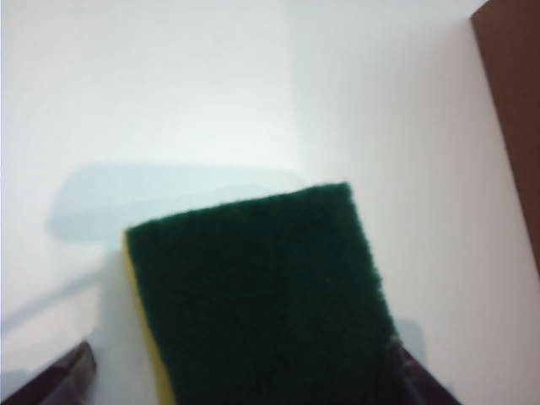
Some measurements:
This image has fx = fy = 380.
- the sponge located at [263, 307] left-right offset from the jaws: right by 6 millimeters
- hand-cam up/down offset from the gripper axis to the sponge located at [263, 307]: up by 7 millimeters
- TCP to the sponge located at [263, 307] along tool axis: 10 millimeters
